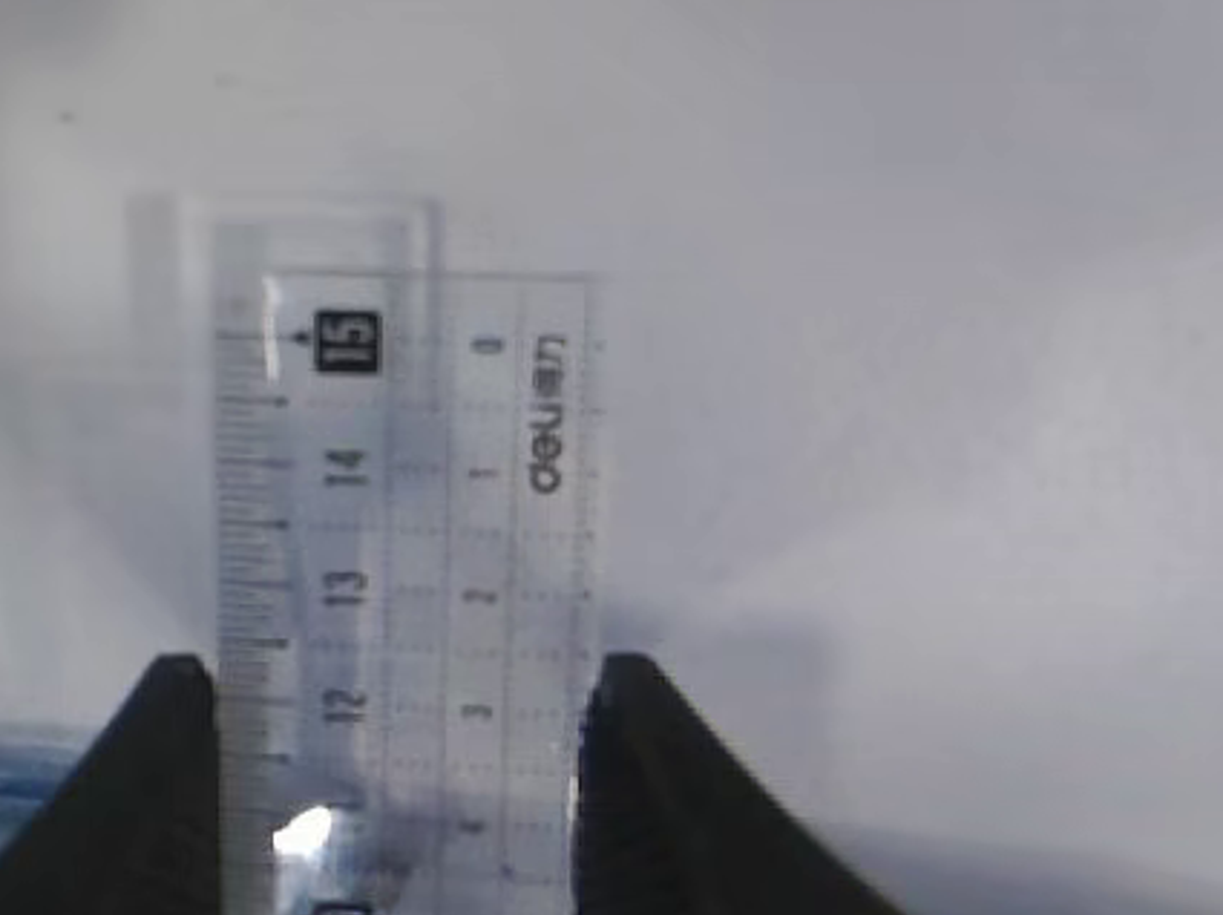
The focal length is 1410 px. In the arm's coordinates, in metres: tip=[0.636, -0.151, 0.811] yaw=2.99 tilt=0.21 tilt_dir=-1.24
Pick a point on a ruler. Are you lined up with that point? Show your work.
Ruler: at (401, 424)
Going straight down, the gripper lands at: (403, 637)
Error right in the image ≈ -0.001 m
Error up in the image ≈ 0.020 m
Image right, in the arm's axes = (cos(yaw), sin(yaw)) = (cos(2.99), sin(2.99)) = (-0.989, 0.151)
Image up, in the arm's axes = (-sin(yaw), cos(yaw)) = (-0.151, -0.989)
Move = error right × image right + error up × image up = -0.001 × (-0.989, 0.151) + 0.020 × (-0.151, -0.989) = (-0.002, -0.020) m
Goal = tip + move = (0.636, -0.151) + (-0.002, -0.020) = (0.634, -0.171) m
Distance to move = √((-0.002)² + (-0.020)²) = 0.02010 m
Lined up (within 0.02 m)? 0.02010 ≥ 0.02, so no
